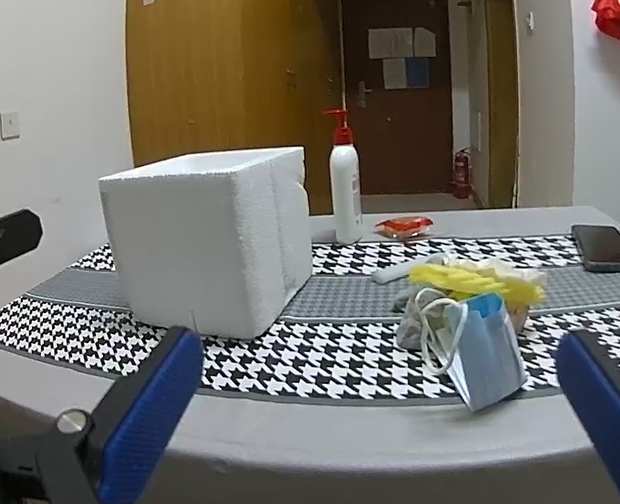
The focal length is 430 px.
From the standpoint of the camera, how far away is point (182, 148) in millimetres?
1769

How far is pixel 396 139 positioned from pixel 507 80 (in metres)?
1.54

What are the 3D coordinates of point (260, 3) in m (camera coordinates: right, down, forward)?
(-0.264, -1.119, 1.708)

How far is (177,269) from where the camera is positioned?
0.40 metres

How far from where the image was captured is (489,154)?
283.9 centimetres

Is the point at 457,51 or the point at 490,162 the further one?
the point at 457,51

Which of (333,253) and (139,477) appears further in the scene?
(333,253)

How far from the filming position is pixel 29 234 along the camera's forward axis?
0.540ft

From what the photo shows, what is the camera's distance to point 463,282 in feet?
1.06

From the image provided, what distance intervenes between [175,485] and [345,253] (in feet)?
1.37

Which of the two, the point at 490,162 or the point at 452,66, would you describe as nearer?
the point at 490,162

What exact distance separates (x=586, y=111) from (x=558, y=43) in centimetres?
32.6

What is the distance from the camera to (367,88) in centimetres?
390.0

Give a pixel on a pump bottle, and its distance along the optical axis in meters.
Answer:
(345, 187), 0.617 meters

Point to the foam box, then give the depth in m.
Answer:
(208, 239), 0.377 m

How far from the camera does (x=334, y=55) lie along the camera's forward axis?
352.1 centimetres

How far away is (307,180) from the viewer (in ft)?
8.83

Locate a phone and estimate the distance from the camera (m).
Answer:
[605, 248], 0.476 m

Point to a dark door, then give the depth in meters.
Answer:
[399, 90], 3.836 meters

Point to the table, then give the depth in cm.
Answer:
(378,458), 24.9 cm

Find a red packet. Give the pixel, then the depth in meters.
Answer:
(404,227), 0.635 meters

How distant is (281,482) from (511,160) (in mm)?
2983

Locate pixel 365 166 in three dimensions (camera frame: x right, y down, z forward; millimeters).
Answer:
(549, -848, 4172)
